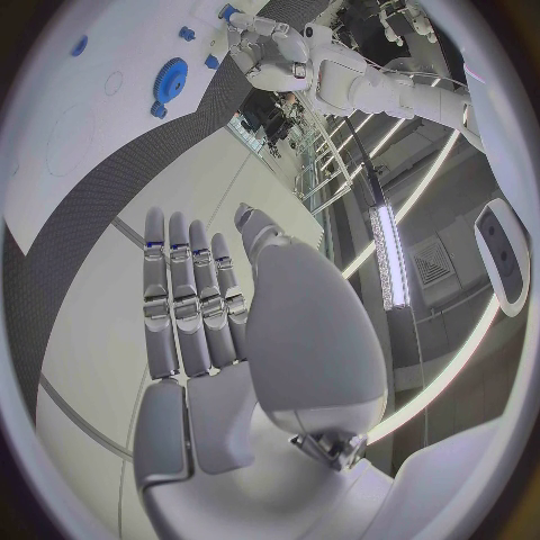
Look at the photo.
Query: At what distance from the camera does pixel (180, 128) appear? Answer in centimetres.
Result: 26.0
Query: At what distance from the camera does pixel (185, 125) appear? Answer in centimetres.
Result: 26.8
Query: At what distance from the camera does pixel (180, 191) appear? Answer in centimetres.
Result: 101.4
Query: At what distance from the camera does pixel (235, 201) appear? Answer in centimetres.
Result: 126.1
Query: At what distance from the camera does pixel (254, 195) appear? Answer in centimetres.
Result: 129.3
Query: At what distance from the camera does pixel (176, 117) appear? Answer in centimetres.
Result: 21.3
